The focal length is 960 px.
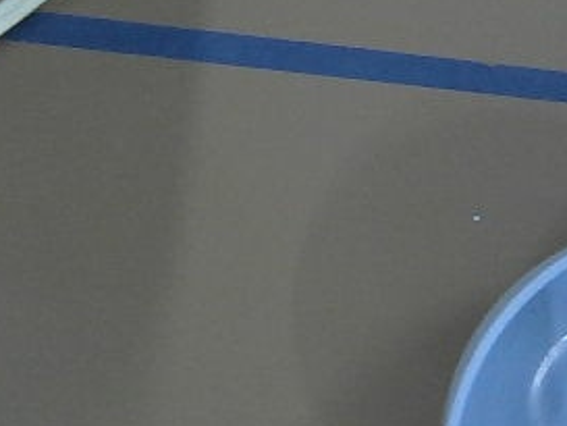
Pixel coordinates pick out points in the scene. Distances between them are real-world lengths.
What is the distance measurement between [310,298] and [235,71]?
0.08 meters

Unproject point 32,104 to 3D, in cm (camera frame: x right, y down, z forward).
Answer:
(-7.7, -3.3, 30.1)

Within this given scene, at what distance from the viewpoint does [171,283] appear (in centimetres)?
31.1

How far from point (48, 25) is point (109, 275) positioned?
8.0 centimetres

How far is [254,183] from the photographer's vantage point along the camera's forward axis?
0.31 meters

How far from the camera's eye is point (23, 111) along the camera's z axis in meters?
0.30

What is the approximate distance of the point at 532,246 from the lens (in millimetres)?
317

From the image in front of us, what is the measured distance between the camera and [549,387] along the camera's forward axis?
12.26 inches

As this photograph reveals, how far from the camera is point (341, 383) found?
319 millimetres

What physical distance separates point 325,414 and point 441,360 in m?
0.04

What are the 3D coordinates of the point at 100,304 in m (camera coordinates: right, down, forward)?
(-0.058, 0.029, 0.310)

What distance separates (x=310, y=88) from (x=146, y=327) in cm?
9.2

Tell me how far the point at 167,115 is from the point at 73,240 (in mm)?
49

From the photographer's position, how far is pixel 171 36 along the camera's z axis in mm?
301

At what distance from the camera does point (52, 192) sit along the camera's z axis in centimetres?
30.5

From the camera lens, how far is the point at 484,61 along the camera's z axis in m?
0.31

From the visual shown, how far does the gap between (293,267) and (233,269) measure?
0.02m

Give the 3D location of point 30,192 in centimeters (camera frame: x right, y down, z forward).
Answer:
(-7.9, -0.7, 30.5)
